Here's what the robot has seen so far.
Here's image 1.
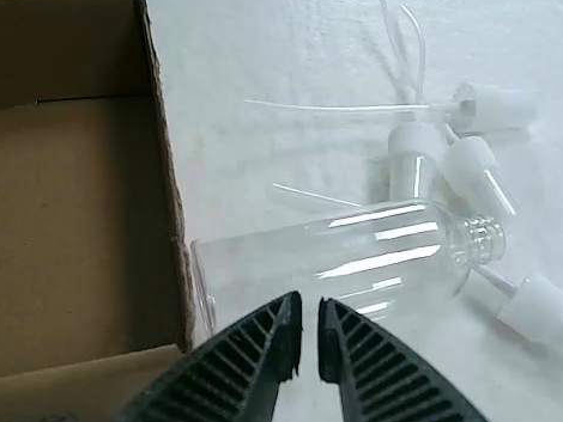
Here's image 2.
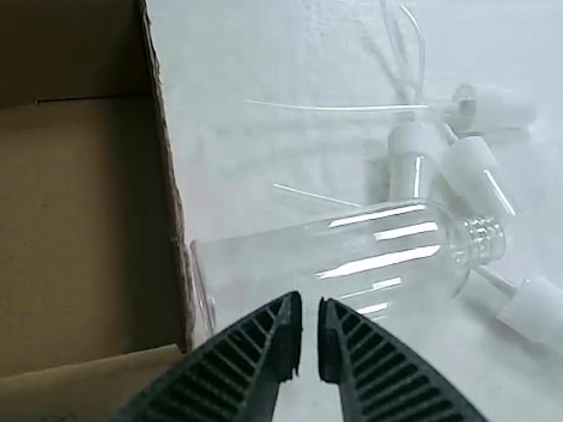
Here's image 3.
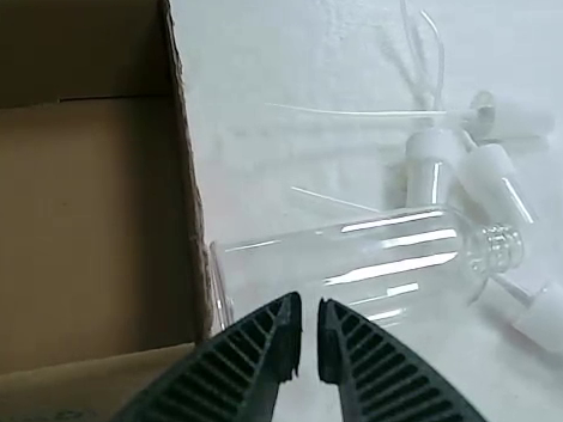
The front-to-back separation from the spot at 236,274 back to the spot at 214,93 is 5.6 cm.
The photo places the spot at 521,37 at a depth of 31.5 cm.
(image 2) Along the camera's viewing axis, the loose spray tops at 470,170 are 23.6 cm out.
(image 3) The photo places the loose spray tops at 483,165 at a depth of 23.7 cm.
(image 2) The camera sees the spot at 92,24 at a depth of 21.6 cm.
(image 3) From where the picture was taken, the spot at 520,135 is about 26.5 cm away.
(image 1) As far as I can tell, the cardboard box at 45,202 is 22.3 cm from the camera.
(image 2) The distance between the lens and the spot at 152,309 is 20.1 cm.
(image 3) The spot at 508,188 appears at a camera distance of 23.1 cm.
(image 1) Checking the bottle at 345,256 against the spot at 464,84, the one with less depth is the bottle at 345,256.
